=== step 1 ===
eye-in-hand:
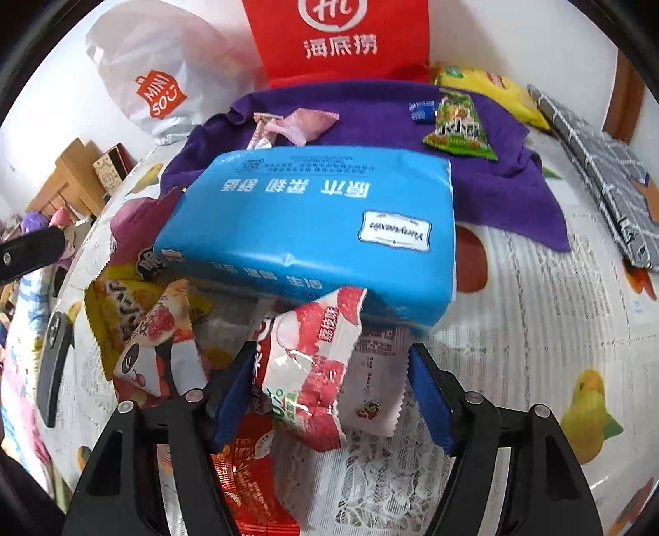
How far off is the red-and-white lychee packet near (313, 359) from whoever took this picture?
Around 8.2 cm.
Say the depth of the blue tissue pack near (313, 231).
Around 9.8 cm.
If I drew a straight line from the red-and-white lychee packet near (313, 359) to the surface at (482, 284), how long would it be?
I'd say 11.4 cm.
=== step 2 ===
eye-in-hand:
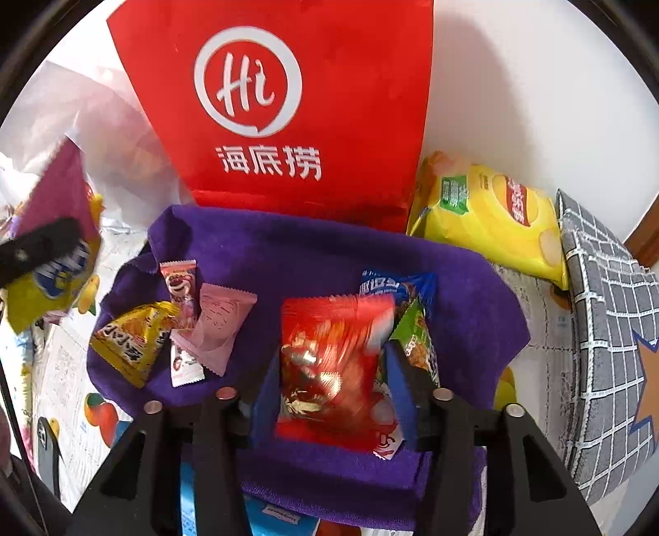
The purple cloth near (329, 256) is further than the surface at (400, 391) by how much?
My estimate is 13.6 cm.
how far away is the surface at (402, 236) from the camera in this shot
Approximately 19.1 cm.
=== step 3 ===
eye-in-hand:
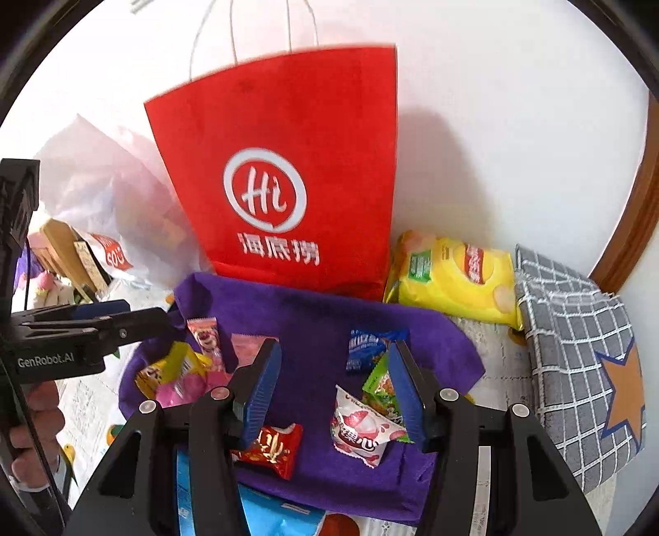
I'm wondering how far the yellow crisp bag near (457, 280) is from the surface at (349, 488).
Best guess: 24.4 cm.
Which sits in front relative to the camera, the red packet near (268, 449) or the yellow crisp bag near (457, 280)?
Closer: the red packet
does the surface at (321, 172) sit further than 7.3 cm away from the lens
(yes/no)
Yes.
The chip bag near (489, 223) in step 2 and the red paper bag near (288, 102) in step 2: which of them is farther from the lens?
I'd go with the chip bag.
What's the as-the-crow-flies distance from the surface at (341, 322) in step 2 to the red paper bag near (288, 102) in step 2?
That's roughly 12.9 cm.
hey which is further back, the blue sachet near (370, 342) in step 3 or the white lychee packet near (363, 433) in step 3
The blue sachet is further away.
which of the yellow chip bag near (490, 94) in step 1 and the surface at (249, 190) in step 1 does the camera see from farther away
Probably the yellow chip bag near (490, 94) in step 1.
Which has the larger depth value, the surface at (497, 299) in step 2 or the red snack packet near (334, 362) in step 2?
The surface at (497, 299) in step 2, it's more distant.
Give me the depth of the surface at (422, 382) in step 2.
Close to 8.0 cm.
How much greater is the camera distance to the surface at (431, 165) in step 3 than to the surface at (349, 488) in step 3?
Looks like 10.8 cm.
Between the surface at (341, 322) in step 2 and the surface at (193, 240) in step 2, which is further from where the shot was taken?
Farther: the surface at (193, 240) in step 2
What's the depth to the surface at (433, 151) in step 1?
It's 19.7 cm away.
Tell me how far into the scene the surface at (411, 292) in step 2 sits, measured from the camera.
The surface at (411, 292) in step 2 sits about 18.4 cm away.
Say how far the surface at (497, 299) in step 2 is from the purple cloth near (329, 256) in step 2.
About 14.3 cm apart.
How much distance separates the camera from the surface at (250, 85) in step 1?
It's about 28.7 cm away.
